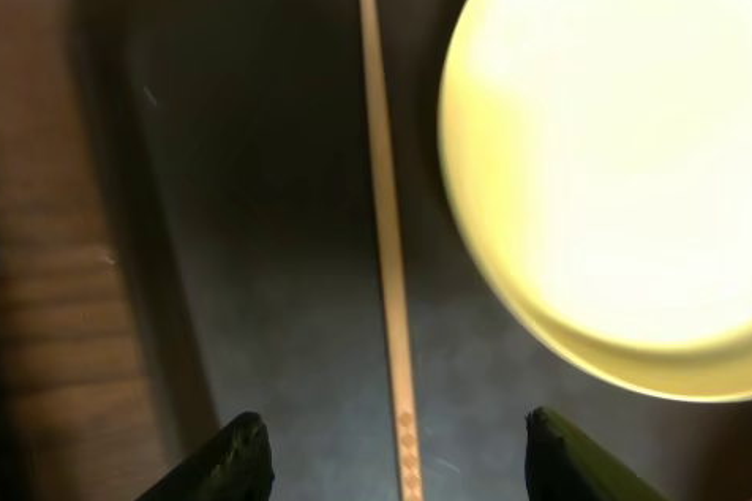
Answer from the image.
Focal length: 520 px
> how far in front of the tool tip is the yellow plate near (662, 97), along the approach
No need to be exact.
About 13 cm.
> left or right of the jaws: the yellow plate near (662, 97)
Right.
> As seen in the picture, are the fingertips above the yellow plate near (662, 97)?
No.
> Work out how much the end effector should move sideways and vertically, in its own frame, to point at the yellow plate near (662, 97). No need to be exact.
Right: 11 cm; up: 4 cm.
